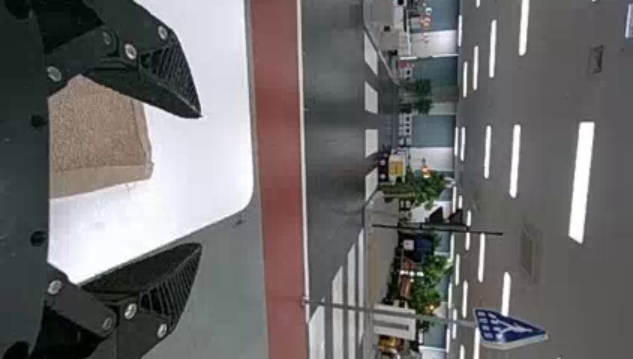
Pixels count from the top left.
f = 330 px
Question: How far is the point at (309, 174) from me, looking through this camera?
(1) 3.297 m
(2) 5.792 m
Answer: (1)

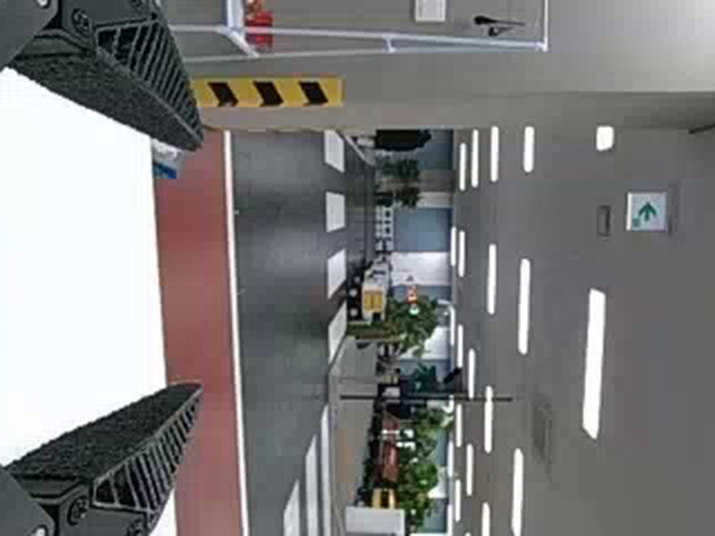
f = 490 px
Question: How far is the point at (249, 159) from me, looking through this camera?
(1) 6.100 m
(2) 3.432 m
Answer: (2)

